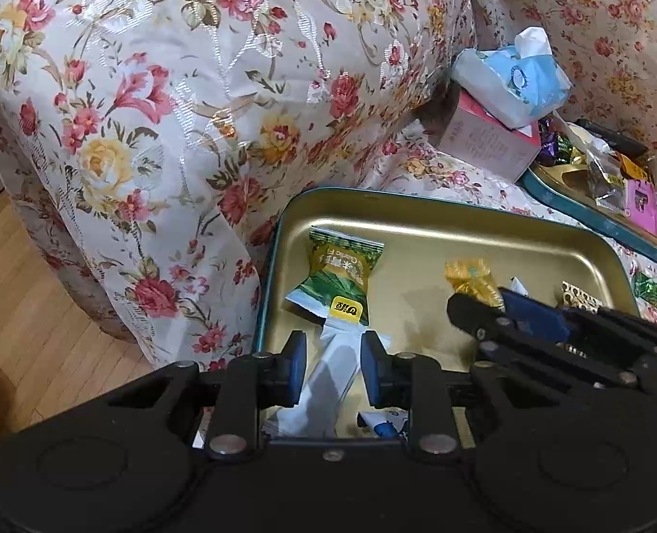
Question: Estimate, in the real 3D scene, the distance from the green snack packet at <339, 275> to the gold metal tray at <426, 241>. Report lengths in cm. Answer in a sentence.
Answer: The distance of the green snack packet at <339, 275> from the gold metal tray at <426, 241> is about 9.2 cm.

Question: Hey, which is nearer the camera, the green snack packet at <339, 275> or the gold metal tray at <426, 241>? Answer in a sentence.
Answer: From the camera's viewpoint, the closer of the green snack packet at <339, 275> and the gold metal tray at <426, 241> is the green snack packet.

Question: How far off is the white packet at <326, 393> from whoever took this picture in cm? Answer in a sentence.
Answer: From the viewpoint of this photo, the white packet at <326, 393> is 18.0 cm away.

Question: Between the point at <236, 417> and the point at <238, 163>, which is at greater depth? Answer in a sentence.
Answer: Of the pair the point at <236, 417> and the point at <238, 163>, the one farther out is the point at <238, 163>.

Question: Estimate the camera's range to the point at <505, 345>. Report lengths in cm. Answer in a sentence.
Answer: From the viewpoint of this photo, the point at <505, 345> is 12.8 cm away.

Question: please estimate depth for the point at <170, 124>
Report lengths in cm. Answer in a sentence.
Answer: The camera is separated from the point at <170, 124> by 11.9 cm.

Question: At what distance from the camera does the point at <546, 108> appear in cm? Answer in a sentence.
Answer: From the viewpoint of this photo, the point at <546, 108> is 30.6 cm away.

